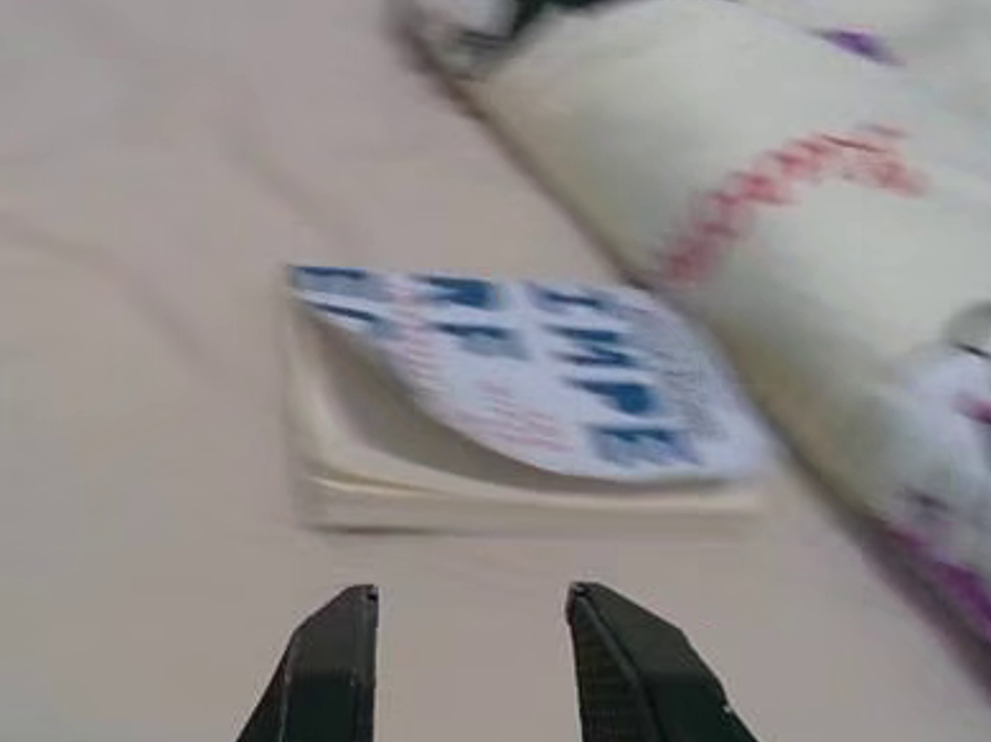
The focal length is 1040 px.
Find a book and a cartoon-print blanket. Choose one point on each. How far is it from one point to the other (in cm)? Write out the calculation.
Book: pixel (456, 402), depth ≈ 43.5 cm
Cartoon-print blanket: pixel (872, 125), depth ≈ 48.6 cm
Offset across the image ≈ 24.2 cm
Depth offset = 48.6 - 43.5 = 5.1 cm
Distance = sqrt(offset across the image^2 + depth offset^2) = sqrt(24.2^2 + 5.1^2) = 24.7 cm
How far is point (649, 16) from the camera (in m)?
0.512
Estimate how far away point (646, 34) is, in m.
0.510
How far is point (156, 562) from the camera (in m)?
0.401
